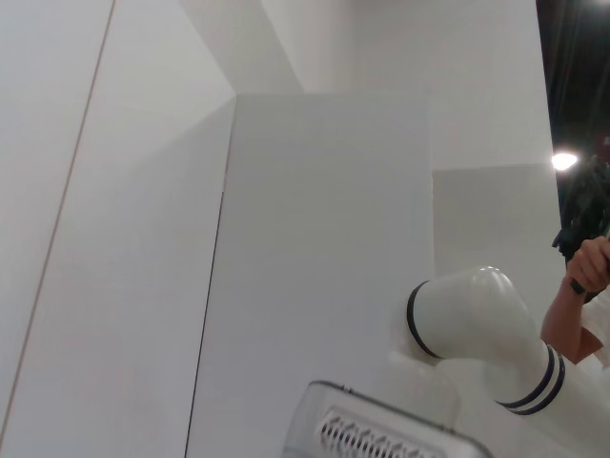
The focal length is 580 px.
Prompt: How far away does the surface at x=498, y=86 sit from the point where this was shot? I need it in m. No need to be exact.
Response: 2.13 metres

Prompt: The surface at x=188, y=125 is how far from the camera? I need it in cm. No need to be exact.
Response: 96 centimetres

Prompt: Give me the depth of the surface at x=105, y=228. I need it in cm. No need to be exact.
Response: 73 centimetres

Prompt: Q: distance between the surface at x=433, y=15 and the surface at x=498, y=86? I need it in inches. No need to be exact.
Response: 18 inches

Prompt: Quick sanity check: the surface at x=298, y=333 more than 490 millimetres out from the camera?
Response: yes

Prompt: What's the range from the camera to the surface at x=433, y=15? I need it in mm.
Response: 2362 millimetres

